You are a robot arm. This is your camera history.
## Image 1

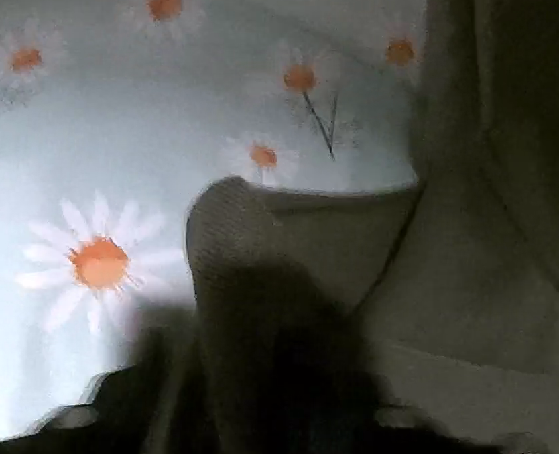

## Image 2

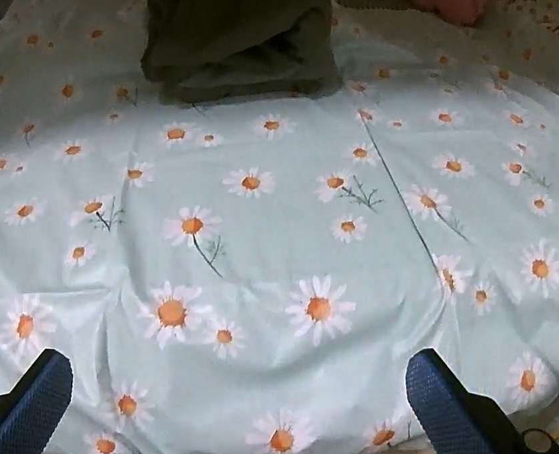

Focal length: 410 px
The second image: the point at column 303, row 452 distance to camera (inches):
14
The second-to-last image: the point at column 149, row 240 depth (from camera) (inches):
6
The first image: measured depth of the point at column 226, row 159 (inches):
7
